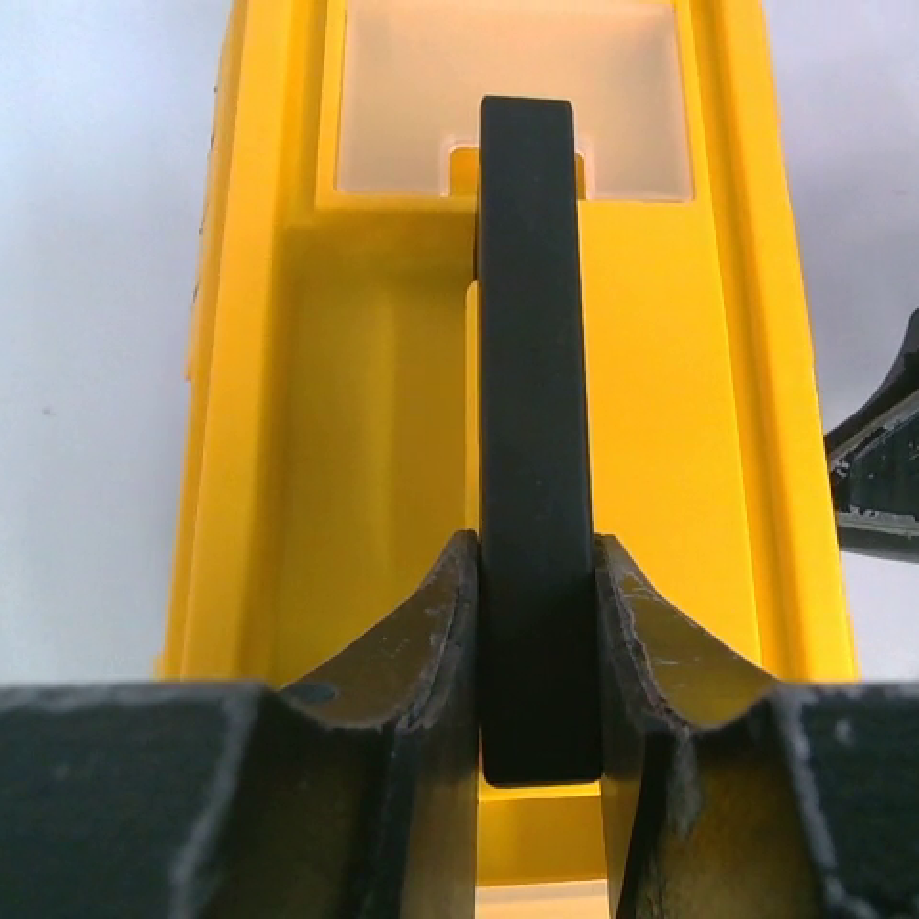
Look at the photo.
If I drew a straight line from the black handle seen at (529, 345) to the closed yellow lid seen at (309, 479), how long would it be, in centimetres? A rough figure will do.
That's roughly 7 centimetres.
the black handle broader than 4.5 centimetres
(Y/N)
N
What's the real length of the black handle, longest dimension, in centimetres? A rough figure will do.
Maybe 12 centimetres.
What's the range from the camera to the closed yellow lid, in centimetres? A rough figure will do.
Approximately 17 centimetres.
Camera-to-black handle range, in centimetres? A rough figure will do.
That's 13 centimetres.
